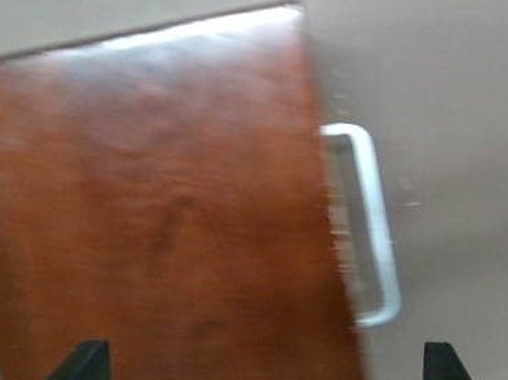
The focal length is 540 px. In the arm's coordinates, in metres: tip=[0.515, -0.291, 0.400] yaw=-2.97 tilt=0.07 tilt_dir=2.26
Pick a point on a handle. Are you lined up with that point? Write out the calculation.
Handle: at (360, 139)
Spot straight below the gripper: (275, 201)
Offset right in the picture ≈ 0.088 m
Offset up in the picture ≈ 0.013 m
Picture right, in the arm's axes = (cos(yaw), sin(yaw)) = (cos(-2.97), sin(-2.97)) = (-0.985, -0.171)
Picture up, in the arm's axes = (-sin(yaw), cos(yaw)) = (0.171, -0.985)
Move = offset right · picture right + offset up · picture up = 0.088 · (-0.985, -0.171) + 0.013 · (0.171, -0.985) = (-0.084, -0.028) m
Target = tip + move = (0.515, -0.291) + (-0.084, -0.028) = (0.431, -0.319) m
Distance to move = √((-0.084)² + (-0.028)²) = 0.089 m
Lined up (within 0.02 m)? 0.089 ≥ 0.02, so no
